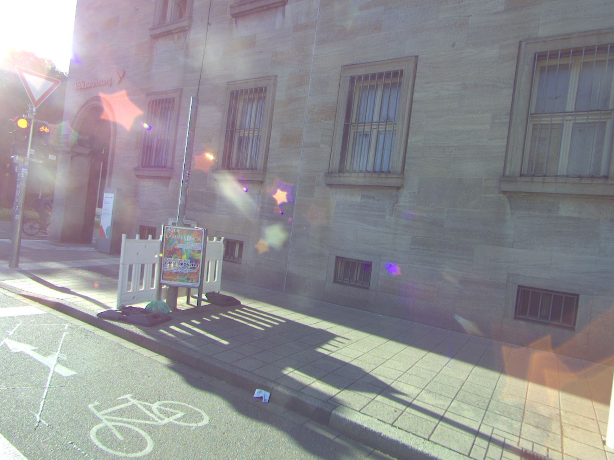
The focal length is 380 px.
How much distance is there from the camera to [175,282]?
582 centimetres

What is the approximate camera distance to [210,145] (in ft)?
32.8

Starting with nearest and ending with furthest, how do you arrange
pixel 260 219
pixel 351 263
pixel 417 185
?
1. pixel 417 185
2. pixel 351 263
3. pixel 260 219

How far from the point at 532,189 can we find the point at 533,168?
0.58 m

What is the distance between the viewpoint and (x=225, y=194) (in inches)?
378

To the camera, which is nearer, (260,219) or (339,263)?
(339,263)

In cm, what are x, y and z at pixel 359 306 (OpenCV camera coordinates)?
(103, 144, 736)

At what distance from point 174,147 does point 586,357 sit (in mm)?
10280

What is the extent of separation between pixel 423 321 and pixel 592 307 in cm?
249

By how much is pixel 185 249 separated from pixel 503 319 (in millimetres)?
5157

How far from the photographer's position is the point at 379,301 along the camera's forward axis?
7.15 metres

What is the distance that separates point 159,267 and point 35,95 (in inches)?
225

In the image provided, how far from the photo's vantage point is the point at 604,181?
5333 mm

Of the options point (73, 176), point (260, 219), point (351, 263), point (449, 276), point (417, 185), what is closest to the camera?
point (449, 276)

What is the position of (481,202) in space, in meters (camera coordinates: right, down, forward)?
(2.94, -0.45, 6.32)

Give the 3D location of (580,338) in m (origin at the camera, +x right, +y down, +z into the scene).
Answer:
(4.04, 1.55, 5.42)

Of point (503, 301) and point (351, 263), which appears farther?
point (351, 263)

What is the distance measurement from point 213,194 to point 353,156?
12.6 ft

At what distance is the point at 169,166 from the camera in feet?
35.4

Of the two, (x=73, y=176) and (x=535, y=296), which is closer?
(x=535, y=296)

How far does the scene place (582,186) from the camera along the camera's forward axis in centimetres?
548

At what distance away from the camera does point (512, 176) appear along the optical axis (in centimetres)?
608

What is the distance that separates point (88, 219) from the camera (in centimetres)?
1482
